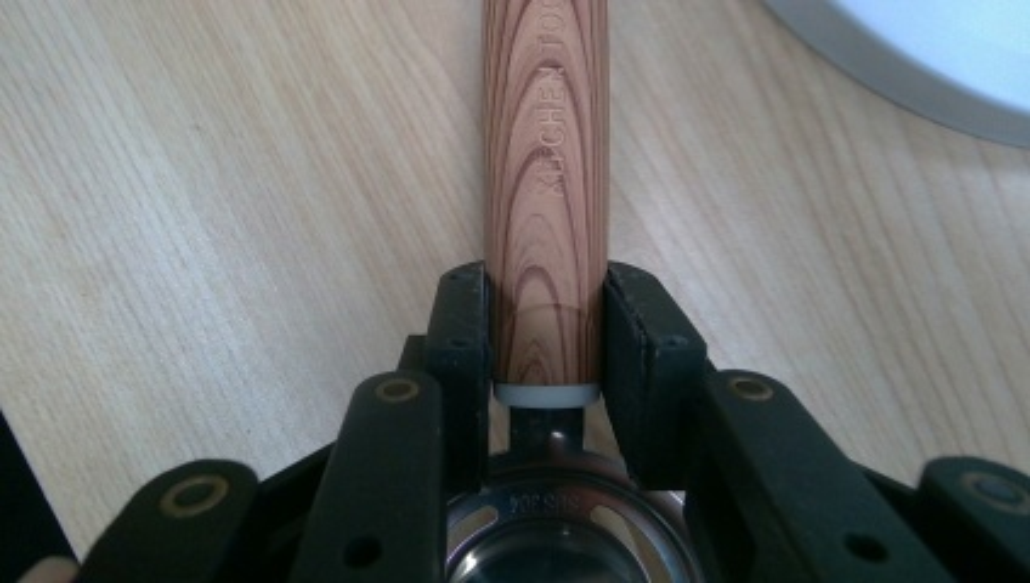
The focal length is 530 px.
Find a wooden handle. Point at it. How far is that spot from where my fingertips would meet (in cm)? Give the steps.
Where the fingertips would meet: at (555, 322), depth ≈ 11.2 cm
Wooden handle: at (545, 32), depth ≈ 8.5 cm
Ahead = object depth - fingertip depth = 8.5 - 11.2 = -2.7 cm
Right of the fingertips ≈ -0.4 cm
Down from the fingertips ≈ -4.8 cm
Straight-line distance = sqrt(ahead^2 + right^2 + down^2) = sqrt((-2.7)^2 + (-0.4)^2 + (-4.8)^2) = 5.5 cm
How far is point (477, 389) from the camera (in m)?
0.075
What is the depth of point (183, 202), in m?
0.112
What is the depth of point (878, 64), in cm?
10.7
